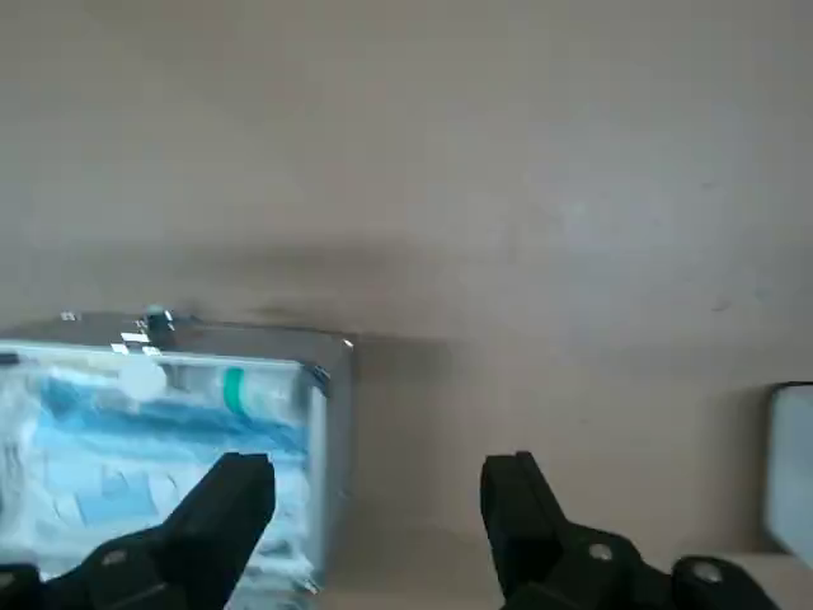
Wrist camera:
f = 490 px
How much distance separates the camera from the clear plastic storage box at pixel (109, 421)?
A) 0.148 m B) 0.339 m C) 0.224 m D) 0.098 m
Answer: B
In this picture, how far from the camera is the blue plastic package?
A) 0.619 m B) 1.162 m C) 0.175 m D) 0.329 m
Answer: D
